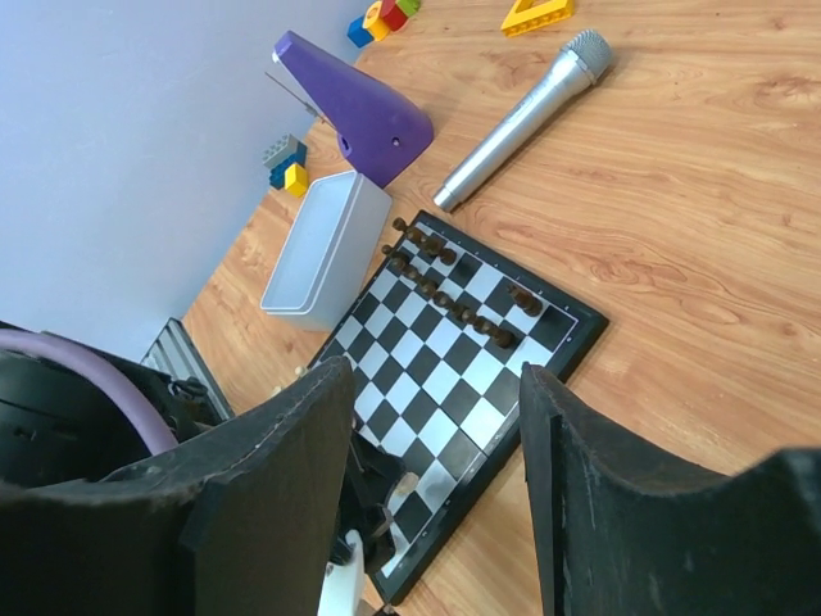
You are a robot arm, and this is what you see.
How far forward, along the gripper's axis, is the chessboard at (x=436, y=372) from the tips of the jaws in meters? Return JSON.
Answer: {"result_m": 0.19}
